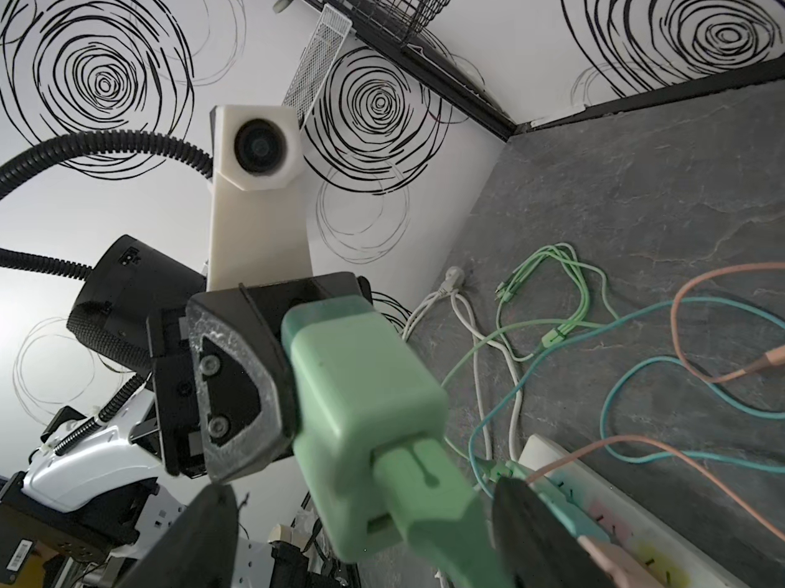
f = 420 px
Depth to the plug at column 361, row 408, please. Round it. Tell me briefly.

Roughly 0.08 m from the viewpoint.

how much do i slide the jaws over and up or down so they're lined up on the plug at column 361, row 408
Round it. Tell me briefly.

Just 0.00 m right and 0.03 m up.

